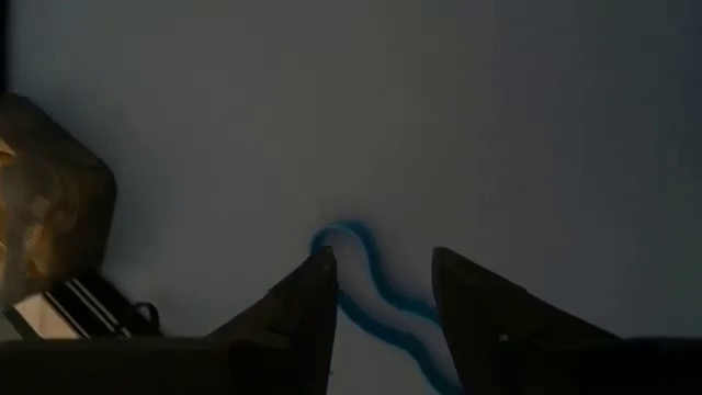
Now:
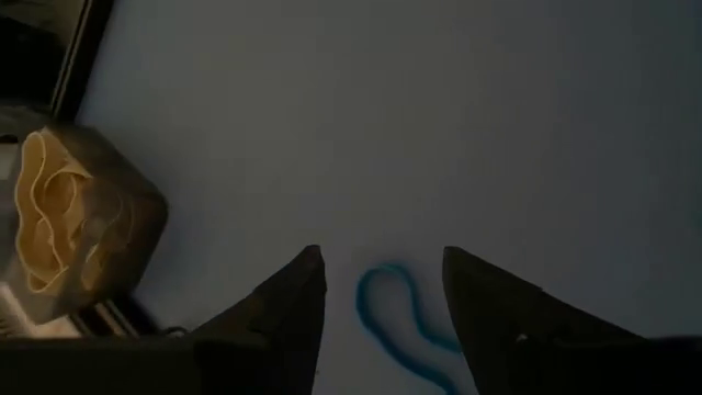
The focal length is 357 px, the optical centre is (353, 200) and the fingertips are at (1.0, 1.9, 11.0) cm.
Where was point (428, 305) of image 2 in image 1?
[388, 267]
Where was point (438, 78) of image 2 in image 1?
out of view
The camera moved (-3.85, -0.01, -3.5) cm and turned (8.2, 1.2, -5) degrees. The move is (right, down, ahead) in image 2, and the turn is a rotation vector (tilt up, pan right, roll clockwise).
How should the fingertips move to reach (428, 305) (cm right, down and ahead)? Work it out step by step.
Same point in image 1: (388, 267)
Lens distortion: small
Without the rotation = (388, 267) rotated by (-8.2, -1.2, 5) degrees = (373, 324)
Parallax in x = 373 - 428 = -55 px
Pixels from centre = 373 - 353 = 20 px
Depth = (focal length * move right - pixels from centre * move ahead) / parallax = (357 * (-3.85) - 20 * (-3.5)) / (-55) = (-1374.45 - (-70)) / (-55) = -1304.45 / (-55) = 23.7 cm
Right of the camera = (x - centre x) * depth / focal length = (428 - 353) * 23.7 / 357 = 5.0 cm
Down from the camera = (y - centre y) * depth / focal length = (305 - 200) * 23.7 / 357 = 7.0 cm
From the fingertips = (right, down, depth) - fingertips = (5.0, 7.0, 23.7) - (1.0, 1.9, 11.0) = (4.0, 5.1, 12.7) cm
Would closing now pinch that exact spot? no
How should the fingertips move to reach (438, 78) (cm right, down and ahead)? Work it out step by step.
Same point in image 1: out of view, so can't triangulate
Depth: about 23.4 cm
Right of the camera = (x - centre x) * depth / focal length = (438 - 353) * 23.4 / 357 = 5.6 cm
Down from the camera = (y - centre y) * depth / focal length = (78 - 200) * 23.4 / 357 = -8.0 cm
From the fingertips = (right, down, depth) - fingertips = (5.6, -8.0, 23.4) - (1.0, 1.9, 11.0) = (4.6, -9.9, 12.4) cm
Would closing now pinch that exact spot? no
